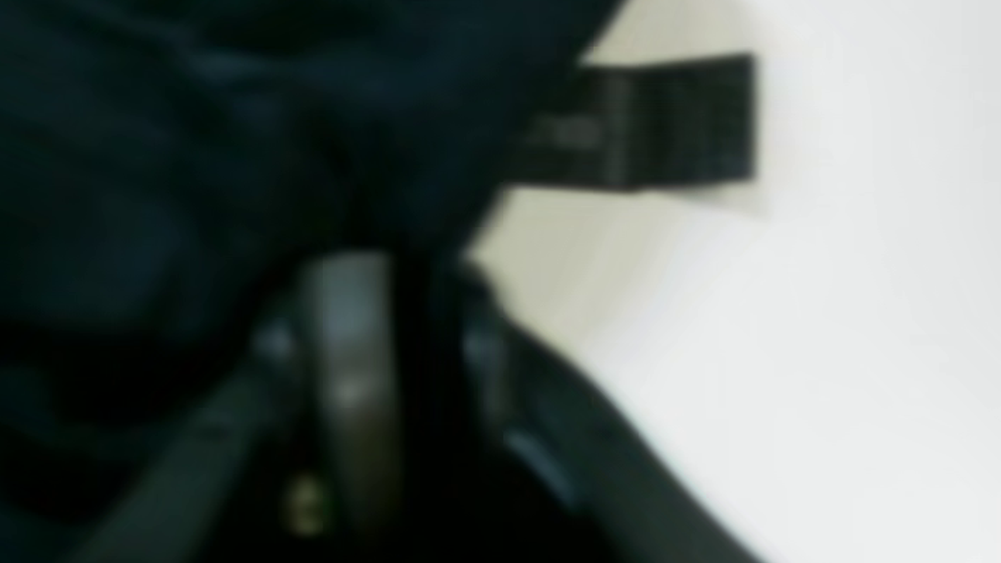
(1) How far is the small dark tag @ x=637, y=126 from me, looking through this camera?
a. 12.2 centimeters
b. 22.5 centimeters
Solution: a
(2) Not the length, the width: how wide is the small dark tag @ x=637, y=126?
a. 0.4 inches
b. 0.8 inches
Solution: b
